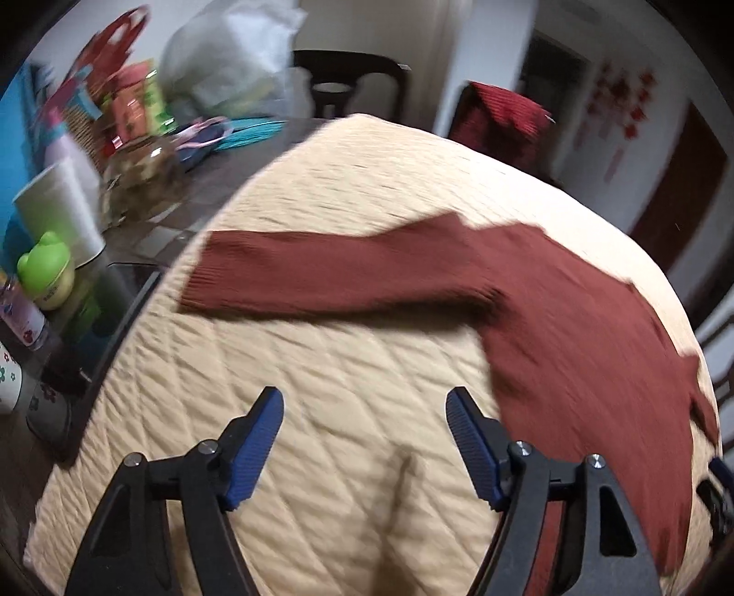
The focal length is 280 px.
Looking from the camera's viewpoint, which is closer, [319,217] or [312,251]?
[312,251]

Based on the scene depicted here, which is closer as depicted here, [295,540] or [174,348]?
[295,540]

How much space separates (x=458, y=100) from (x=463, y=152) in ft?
1.99

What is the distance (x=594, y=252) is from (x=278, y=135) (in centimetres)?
56.8

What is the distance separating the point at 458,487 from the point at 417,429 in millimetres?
39

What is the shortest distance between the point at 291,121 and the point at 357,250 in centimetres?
48.2

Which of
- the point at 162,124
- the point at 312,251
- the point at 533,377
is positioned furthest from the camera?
the point at 162,124

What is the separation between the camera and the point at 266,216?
232 millimetres

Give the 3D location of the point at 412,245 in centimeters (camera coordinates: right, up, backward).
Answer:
(3.7, 5.2, -20.2)

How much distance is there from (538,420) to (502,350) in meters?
0.05

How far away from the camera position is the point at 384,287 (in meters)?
0.18

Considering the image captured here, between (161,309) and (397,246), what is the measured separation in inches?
6.86

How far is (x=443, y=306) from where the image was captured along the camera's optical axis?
193 mm

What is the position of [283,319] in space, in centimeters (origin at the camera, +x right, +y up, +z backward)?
(-4.8, -0.2, -16.7)

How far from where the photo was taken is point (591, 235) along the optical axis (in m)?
0.36

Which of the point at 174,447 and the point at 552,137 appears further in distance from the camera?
the point at 552,137

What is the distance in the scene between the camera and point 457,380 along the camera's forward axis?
158 millimetres

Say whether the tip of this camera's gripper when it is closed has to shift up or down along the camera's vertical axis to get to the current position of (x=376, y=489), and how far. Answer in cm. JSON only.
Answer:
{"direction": "down", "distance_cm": 4.7}

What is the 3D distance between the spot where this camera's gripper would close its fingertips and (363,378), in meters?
0.02

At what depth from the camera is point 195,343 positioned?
14.6 centimetres

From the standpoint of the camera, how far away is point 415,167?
0.36m

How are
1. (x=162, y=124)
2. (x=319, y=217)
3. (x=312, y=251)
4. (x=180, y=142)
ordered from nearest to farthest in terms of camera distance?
(x=312, y=251) < (x=319, y=217) < (x=180, y=142) < (x=162, y=124)

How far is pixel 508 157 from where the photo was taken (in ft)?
2.69

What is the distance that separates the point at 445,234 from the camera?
200mm

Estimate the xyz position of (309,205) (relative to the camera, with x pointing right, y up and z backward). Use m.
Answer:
(-0.050, 0.104, -0.251)

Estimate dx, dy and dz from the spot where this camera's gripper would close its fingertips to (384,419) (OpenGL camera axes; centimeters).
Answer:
(1.2, -1.9, -0.7)

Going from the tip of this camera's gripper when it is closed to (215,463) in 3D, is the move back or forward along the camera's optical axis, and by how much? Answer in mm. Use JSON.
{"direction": "back", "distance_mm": 64}
